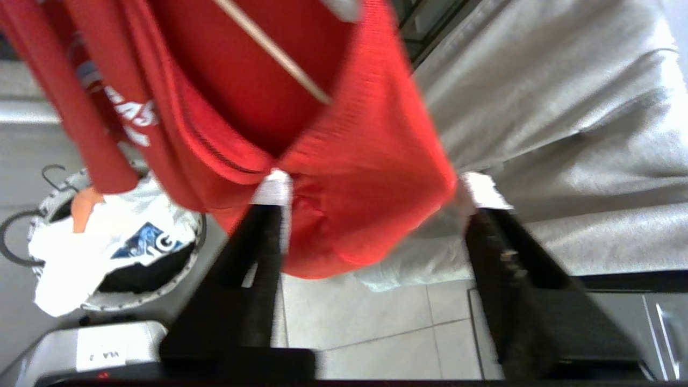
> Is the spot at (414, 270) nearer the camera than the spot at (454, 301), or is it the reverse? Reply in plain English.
The spot at (414, 270), by the look of it.
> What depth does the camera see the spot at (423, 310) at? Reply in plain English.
It's roughly 1175 millimeters from the lens.
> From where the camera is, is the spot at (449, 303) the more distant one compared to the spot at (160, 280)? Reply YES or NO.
YES
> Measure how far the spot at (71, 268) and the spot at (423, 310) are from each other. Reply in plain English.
I get 1007 millimeters.
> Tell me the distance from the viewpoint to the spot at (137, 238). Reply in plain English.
It's roughly 857 millimeters from the lens.
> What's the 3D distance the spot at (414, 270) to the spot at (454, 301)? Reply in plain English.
Looks like 736 millimeters.
